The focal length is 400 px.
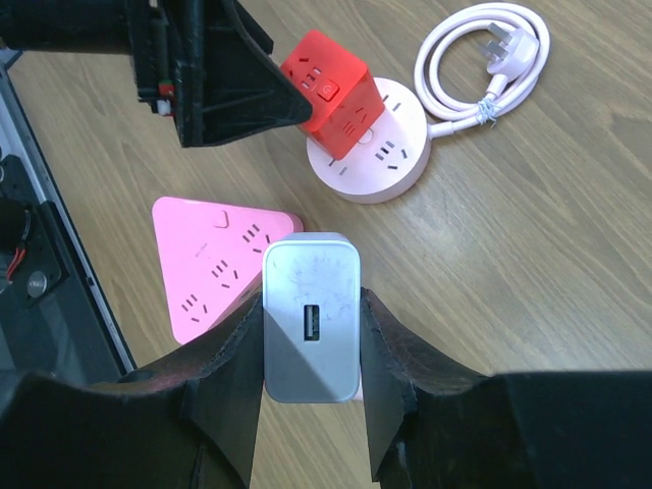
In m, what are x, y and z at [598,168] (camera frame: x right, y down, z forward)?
(0.197, -0.057, 0.290)

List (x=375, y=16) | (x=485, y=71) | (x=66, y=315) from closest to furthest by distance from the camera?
(x=485, y=71) → (x=375, y=16) → (x=66, y=315)

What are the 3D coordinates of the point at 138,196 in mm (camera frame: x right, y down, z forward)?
(-207, -56, 436)

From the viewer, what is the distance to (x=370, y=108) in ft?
1.00

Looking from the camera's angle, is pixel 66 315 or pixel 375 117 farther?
pixel 66 315

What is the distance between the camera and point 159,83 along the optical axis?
0.698 feet

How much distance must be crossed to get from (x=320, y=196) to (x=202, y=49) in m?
0.19

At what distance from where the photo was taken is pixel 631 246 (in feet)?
0.91

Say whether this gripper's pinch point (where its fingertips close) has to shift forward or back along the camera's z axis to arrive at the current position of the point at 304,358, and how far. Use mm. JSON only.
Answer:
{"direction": "back", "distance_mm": 18}

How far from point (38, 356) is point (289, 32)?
1.458 feet

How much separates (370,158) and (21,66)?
0.53 meters

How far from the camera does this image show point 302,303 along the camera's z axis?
130 mm

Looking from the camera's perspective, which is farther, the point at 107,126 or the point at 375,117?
the point at 107,126

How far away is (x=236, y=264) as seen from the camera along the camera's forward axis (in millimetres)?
344

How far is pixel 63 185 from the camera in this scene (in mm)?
478

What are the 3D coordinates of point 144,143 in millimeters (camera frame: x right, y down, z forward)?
(-204, -116, 445)

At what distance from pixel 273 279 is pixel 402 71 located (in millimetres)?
291

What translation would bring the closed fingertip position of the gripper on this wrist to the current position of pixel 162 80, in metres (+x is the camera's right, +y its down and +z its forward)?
(-0.083, -0.108, 0.063)

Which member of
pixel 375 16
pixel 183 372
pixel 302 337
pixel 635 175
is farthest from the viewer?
pixel 375 16

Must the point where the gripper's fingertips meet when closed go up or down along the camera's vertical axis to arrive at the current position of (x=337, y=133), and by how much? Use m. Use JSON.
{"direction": "up", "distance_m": 0.103}

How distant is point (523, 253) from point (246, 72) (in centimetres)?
22.9

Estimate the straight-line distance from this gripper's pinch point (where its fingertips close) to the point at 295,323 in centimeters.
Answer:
2.0

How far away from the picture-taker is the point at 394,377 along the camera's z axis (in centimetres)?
7.1

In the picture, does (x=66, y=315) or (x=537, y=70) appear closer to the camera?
(x=537, y=70)

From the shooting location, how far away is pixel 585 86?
0.30 m

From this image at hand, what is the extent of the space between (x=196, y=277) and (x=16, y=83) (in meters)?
0.44

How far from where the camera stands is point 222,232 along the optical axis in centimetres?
34.7
